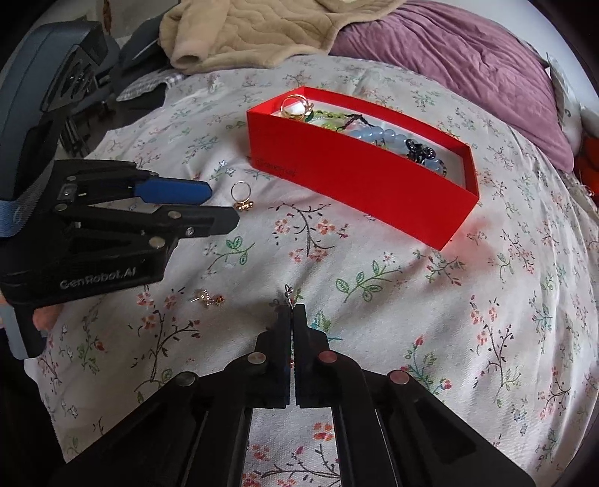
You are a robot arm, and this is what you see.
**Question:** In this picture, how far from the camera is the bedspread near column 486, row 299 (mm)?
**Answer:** ~115mm

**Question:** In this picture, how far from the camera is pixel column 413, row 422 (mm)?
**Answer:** ~44mm

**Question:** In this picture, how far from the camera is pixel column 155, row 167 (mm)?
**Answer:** ~204mm

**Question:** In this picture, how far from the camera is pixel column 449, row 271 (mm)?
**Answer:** ~134mm

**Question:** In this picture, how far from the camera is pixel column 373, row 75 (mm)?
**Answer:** ~303mm

